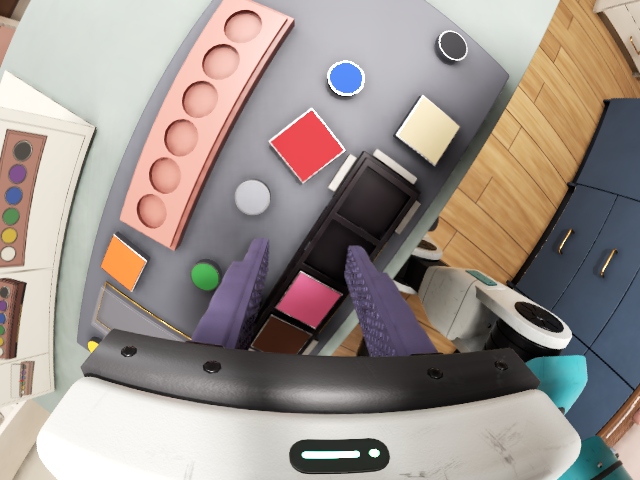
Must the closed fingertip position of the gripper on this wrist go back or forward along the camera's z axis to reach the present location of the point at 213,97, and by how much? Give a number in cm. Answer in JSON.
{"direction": "back", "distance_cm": 2.7}

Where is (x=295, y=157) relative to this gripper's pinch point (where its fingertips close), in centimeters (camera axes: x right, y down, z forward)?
(-0.9, -7.1, -0.4)

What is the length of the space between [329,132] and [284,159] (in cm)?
3.7

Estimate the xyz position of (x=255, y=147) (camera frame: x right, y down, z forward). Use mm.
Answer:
(-47, -68, 208)

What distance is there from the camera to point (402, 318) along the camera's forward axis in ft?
0.387

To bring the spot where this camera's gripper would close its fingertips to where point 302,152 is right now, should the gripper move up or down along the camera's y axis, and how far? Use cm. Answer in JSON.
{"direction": "up", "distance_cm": 7.4}

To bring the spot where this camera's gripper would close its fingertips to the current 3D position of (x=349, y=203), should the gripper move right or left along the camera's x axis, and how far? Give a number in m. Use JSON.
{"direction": "right", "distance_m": 0.031}

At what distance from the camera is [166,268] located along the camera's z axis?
233 millimetres

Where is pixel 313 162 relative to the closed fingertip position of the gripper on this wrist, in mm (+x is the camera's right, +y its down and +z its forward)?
(4, -67, -3)

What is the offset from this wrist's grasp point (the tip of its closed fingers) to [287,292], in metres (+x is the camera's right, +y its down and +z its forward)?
(-0.017, 0.029, 0.021)

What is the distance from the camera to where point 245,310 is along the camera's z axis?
11.3 centimetres

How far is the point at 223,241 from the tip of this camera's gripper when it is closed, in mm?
72

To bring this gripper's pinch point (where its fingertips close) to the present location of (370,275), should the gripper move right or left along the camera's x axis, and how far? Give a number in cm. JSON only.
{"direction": "right", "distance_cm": 3.6}

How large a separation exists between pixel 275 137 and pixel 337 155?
4.6 centimetres

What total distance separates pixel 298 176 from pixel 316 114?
4.6 centimetres

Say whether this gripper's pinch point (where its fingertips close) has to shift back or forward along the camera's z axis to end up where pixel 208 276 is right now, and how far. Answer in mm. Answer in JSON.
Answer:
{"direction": "forward", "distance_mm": 20}

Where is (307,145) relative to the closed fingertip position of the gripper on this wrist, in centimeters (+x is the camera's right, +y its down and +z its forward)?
(0.0, -7.9, -0.7)

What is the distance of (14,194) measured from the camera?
15.5 cm

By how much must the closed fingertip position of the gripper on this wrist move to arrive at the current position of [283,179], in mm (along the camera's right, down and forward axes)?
(-18, -58, 9)

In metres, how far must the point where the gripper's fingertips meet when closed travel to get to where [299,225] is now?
0.032
